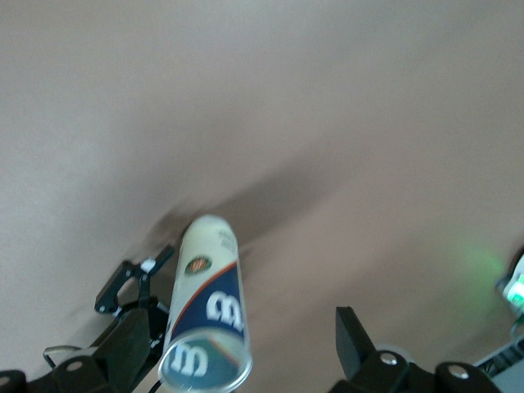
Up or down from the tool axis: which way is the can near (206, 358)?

Down

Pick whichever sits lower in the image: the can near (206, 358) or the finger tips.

The can near (206, 358)

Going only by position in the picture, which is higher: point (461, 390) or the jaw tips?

The jaw tips

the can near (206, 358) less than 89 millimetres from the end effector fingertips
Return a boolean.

False

